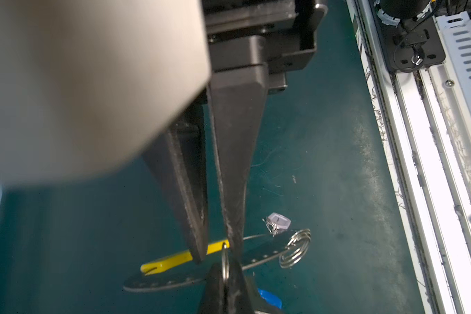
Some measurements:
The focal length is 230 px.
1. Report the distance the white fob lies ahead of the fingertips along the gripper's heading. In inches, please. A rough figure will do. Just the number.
7
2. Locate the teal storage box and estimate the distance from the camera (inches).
Not in the image
